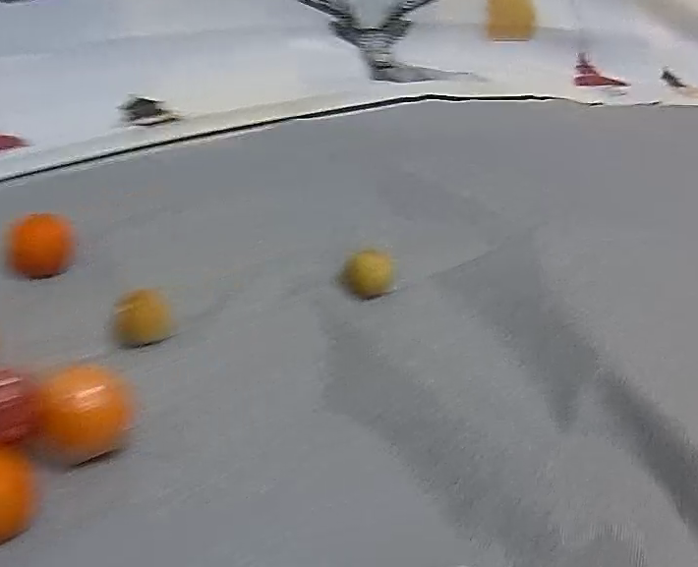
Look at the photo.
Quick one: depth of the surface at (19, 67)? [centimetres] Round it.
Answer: approx. 54 cm
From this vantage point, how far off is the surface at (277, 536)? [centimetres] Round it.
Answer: approx. 26 cm
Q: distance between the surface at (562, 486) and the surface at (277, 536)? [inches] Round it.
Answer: approx. 5 in
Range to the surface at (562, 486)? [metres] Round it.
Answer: approx. 0.29 m
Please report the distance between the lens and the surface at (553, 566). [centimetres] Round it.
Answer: approx. 25 cm
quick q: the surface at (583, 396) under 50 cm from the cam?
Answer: yes
